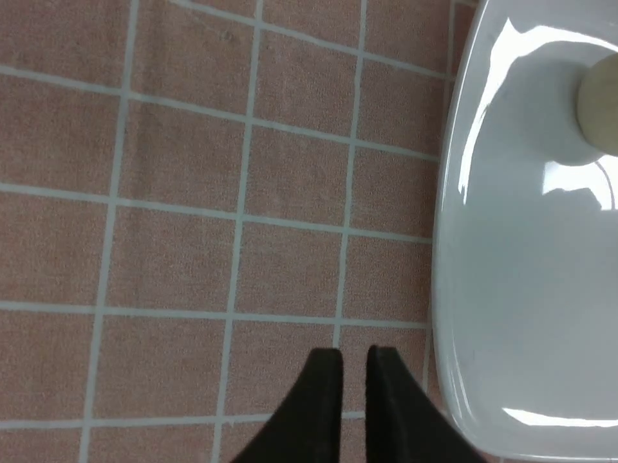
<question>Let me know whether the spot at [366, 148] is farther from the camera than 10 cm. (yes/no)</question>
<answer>yes</answer>
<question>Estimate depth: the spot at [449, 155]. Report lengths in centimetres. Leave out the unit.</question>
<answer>26.2</answer>
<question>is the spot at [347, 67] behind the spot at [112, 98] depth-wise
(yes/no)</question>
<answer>yes</answer>
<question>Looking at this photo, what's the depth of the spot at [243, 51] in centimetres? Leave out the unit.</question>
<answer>23.1</answer>
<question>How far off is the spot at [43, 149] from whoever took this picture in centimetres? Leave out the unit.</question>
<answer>20.1</answer>
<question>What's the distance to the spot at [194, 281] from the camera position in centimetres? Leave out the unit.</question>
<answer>21.9</answer>
